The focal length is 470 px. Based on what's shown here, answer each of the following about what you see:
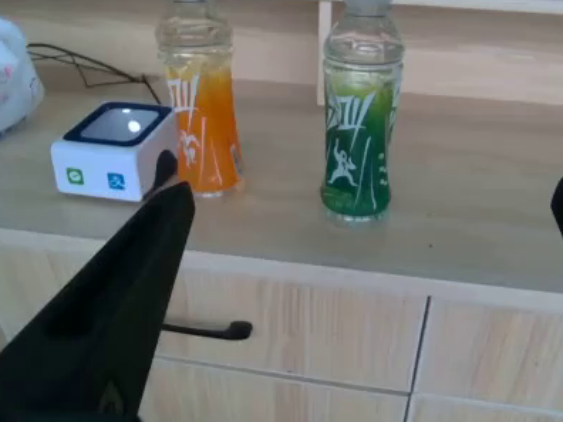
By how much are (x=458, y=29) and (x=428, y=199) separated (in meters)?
0.369

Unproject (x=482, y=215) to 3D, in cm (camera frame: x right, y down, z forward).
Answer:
(20.2, 0.5, 44.9)

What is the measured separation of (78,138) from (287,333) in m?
0.284

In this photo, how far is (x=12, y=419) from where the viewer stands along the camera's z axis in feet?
0.215

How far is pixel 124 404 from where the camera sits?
0.281 ft

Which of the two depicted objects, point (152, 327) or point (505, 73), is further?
point (505, 73)

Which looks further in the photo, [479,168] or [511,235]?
[479,168]

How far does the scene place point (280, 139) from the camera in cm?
62.0

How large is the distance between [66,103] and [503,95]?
27.31 inches

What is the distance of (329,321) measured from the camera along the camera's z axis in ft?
1.405

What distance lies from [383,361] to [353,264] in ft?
0.398

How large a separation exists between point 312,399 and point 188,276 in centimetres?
20.1

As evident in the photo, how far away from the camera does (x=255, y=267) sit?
1.348 ft

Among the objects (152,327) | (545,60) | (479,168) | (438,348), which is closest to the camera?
(152,327)

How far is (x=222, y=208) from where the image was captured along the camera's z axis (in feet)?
1.583

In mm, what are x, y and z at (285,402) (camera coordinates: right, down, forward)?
(4, 215, 521)

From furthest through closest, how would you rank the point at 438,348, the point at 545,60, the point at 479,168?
the point at 545,60 > the point at 479,168 > the point at 438,348

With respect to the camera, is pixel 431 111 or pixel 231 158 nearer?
pixel 231 158

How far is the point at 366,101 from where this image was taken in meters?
0.357

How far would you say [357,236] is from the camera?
1.404 ft

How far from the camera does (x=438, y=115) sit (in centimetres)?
67.2

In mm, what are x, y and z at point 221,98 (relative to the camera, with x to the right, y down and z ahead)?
(-54, -101, 434)
